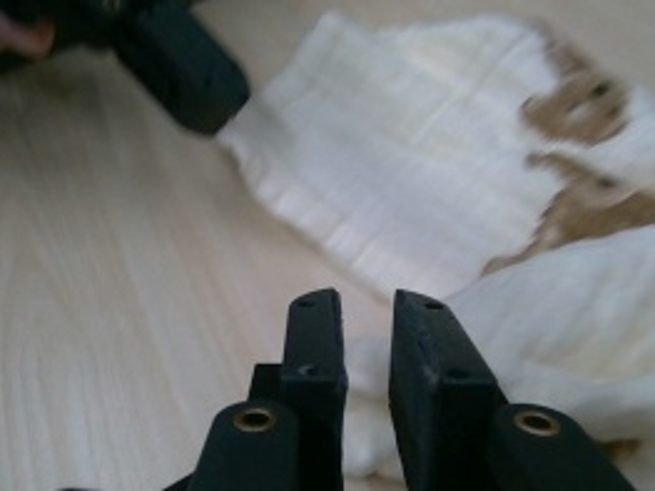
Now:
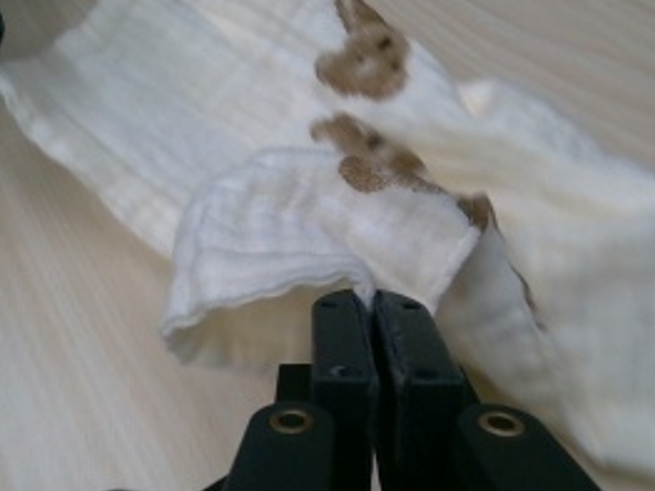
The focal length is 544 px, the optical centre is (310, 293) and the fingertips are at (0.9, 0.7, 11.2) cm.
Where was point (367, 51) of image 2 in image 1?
[579, 96]
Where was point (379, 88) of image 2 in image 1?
[593, 133]
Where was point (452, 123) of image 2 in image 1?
out of view
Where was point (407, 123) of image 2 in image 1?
[625, 166]
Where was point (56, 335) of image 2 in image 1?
[251, 349]
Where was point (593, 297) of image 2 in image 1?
out of view
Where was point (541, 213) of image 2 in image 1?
out of view
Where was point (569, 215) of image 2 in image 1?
out of view
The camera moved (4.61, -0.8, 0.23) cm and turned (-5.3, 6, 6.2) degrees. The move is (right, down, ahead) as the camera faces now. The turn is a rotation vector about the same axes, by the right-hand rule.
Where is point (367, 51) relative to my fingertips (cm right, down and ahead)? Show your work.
In image 1: (579, 96)
Lens distortion: small
With the camera's turn undone = (579, 96) rotated by (5.3, -6, -6.2) degrees = (496, 22)
Shift in x = 496 - 367 = 129 px
Pixels from centre = 496 - 310 = 186 px
Depth = (focal length * move right - pixels from centre * move ahead) / shift = (544 * 4.61 - 186 * 0.23) / 129 = (2507.84 - 42.78) / 129 = 2465.06 / 129 = 19.1 cm
Right of the camera = (x - centre x) * depth / focal length = (367 - 310) * 19.1 / 544 = 2.0 cm
Down from the camera = (y - centre y) * depth / focal length = (51 - 293) * 19.1 / 544 = -8.5 cm
Offset = (right, down, depth) - fingertips = (2.0, -8.5, 19.1) - (0.9, 0.7, 11.2) = (1.1, -9.2, 7.9) cm
Between the fingers? no
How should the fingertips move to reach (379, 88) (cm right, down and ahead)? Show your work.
In image 1: (593, 133)
Lens distortion: small
With the camera's turn undone = (593, 133) rotated by (5.3, -6, -6.2) degrees = (511, 59)
Shift in x = 511 - 379 = 132 px
Pixels from centre = 511 - 310 = 201 px
Depth = (focal length * move right - pixels from centre * move ahead) / shift = (544 * 4.61 - 201 * 0.23) / 132 = (2507.84 - 46.23) / 132 = 2461.61 / 132 = 18.6 cm
Right of the camera = (x - centre x) * depth / focal length = (379 - 310) * 18.6 / 544 = 2.4 cm
Down from the camera = (y - centre y) * depth / focal length = (88 - 293) * 18.6 / 544 = -7.0 cm
Offset = (right, down, depth) - fingertips = (2.4, -7.0, 18.6) - (0.9, 0.7, 11.2) = (1.5, -7.7, 7.4) cm
Between the fingers? no
